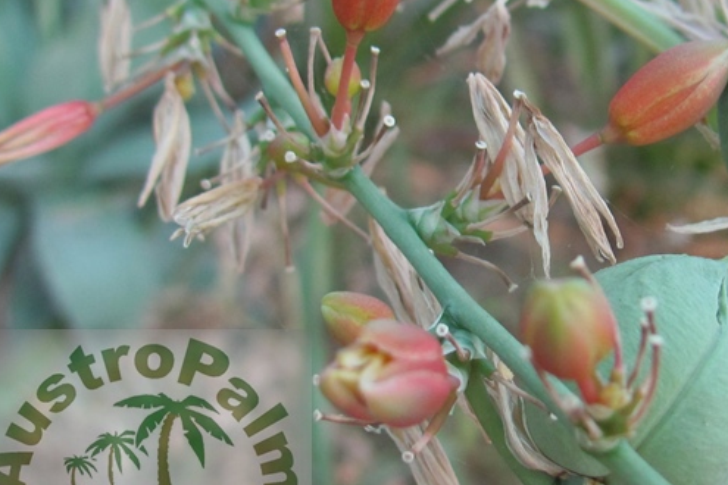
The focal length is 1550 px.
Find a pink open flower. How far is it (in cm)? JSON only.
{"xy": [390, 375], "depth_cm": 13.6}
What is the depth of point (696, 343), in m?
0.150
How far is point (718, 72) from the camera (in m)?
0.159
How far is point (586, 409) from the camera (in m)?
0.138
